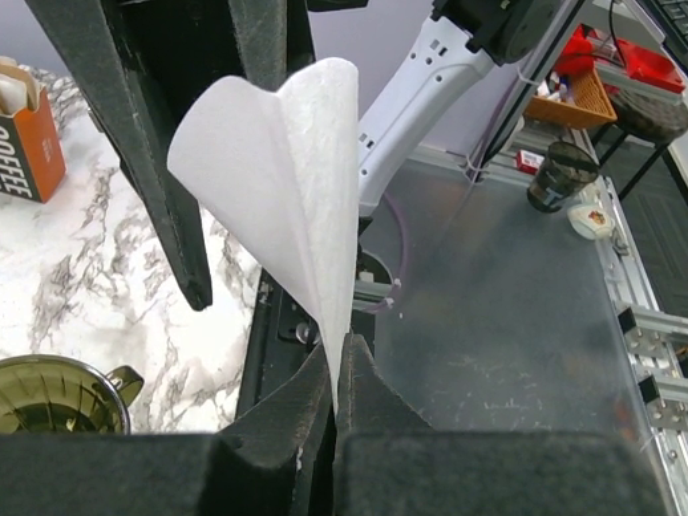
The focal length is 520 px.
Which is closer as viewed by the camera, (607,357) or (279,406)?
(279,406)

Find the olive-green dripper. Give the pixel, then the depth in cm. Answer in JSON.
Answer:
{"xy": [25, 398], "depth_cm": 31.4}

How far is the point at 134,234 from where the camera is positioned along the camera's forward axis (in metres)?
0.62

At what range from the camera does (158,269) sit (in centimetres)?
60.4

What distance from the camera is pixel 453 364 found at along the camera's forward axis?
630mm

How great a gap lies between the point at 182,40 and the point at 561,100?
1.06 meters

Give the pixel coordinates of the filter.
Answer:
(278, 154)

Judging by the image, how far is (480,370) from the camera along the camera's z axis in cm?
63.5

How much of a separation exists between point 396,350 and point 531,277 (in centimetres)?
26.8

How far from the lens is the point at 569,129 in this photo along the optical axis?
40.54 inches

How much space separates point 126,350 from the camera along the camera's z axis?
0.54 m

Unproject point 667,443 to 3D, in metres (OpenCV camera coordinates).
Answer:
(0.423, 0.243, 0.646)

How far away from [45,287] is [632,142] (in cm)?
277.0

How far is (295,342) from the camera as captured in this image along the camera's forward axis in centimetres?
59.3

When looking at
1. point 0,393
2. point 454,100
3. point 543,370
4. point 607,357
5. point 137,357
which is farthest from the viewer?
point 607,357

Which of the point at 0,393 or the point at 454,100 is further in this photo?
the point at 454,100

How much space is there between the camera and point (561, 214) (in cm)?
86.6

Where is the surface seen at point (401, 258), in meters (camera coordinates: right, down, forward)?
(0.080, 0.001, 0.715)

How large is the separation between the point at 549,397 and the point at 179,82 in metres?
0.61
